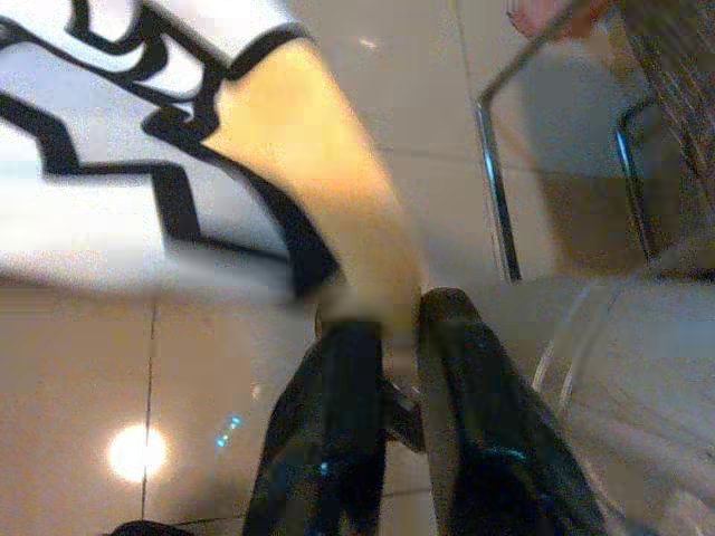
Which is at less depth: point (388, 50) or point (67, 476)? The nearer one is point (67, 476).
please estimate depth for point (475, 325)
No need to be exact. Depth: 3 inches.
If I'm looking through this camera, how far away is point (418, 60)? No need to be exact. Its depth is about 33 inches.
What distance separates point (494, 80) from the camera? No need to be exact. 33 inches.
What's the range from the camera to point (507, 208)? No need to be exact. 32 inches from the camera.
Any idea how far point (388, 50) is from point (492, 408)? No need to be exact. Best guess: 35 inches.
